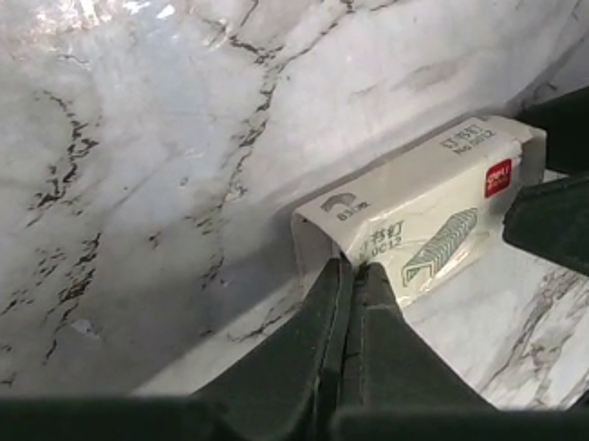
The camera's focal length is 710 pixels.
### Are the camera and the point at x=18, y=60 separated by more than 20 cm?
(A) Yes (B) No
(B) No

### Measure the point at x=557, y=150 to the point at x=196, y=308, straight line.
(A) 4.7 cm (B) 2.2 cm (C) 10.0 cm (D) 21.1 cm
(C) 10.0 cm

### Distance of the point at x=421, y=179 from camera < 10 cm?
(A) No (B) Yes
(A) No

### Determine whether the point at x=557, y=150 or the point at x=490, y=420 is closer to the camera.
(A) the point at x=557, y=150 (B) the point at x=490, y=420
(B) the point at x=490, y=420

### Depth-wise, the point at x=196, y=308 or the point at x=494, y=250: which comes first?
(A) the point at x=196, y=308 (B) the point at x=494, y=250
(A) the point at x=196, y=308

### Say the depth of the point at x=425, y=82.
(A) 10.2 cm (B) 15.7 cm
(B) 15.7 cm

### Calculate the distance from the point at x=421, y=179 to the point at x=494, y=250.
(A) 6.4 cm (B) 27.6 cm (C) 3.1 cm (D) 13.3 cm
(A) 6.4 cm

